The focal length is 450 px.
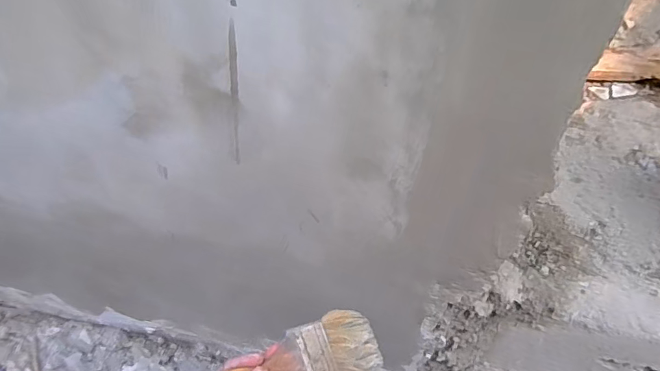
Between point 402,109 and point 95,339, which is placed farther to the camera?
point 95,339

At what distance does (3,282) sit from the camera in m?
0.921

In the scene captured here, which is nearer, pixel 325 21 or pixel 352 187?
pixel 325 21

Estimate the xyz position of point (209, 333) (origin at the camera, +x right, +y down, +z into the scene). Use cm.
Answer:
(-23.9, 29.1, 84.4)

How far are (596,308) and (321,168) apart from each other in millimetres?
461

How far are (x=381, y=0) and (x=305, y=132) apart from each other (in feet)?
0.490

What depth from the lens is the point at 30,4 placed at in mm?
415

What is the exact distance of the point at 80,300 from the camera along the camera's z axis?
878 mm

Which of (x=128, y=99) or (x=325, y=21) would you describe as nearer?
(x=325, y=21)

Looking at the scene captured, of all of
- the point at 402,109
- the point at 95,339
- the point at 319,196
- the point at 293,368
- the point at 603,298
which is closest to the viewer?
the point at 402,109

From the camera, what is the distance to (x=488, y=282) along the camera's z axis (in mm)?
564

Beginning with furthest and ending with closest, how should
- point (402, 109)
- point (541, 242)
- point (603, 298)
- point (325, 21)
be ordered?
point (541, 242) > point (603, 298) > point (402, 109) > point (325, 21)

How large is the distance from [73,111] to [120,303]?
49.4 cm

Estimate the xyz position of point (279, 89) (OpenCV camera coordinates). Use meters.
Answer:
(-0.050, -0.091, 0.430)

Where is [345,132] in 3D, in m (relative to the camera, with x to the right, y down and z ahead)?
(0.014, -0.052, 0.450)

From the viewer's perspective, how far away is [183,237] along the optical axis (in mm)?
640

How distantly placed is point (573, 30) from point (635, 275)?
0.553 m

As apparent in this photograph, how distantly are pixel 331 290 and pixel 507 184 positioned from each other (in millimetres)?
290

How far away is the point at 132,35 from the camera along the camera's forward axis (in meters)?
0.414

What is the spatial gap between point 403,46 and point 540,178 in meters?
0.184

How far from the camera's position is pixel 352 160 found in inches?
18.63

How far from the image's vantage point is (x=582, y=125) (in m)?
1.064

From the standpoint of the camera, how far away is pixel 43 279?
873 mm
